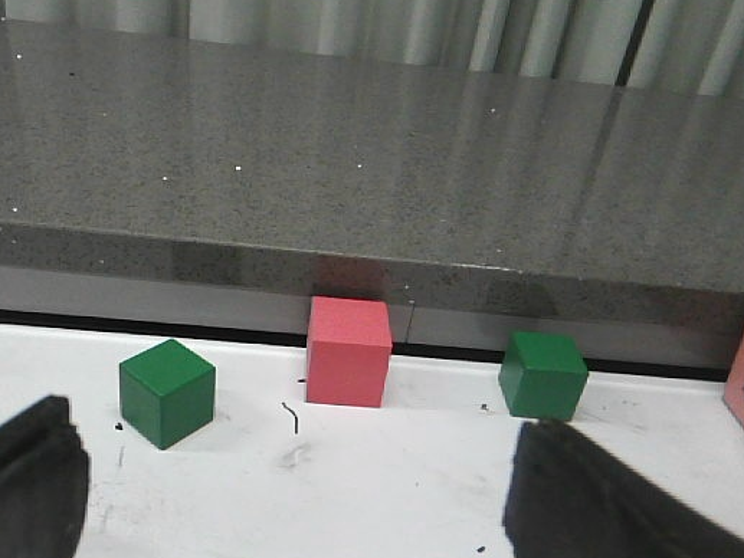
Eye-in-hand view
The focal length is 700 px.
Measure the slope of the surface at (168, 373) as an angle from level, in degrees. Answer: 1°
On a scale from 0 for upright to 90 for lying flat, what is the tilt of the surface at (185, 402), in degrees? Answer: 2°
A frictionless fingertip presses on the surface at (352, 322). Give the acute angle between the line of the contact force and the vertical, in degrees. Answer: 0°
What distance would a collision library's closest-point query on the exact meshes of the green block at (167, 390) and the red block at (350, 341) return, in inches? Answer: 3 in
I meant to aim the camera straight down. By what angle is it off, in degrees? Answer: 60°
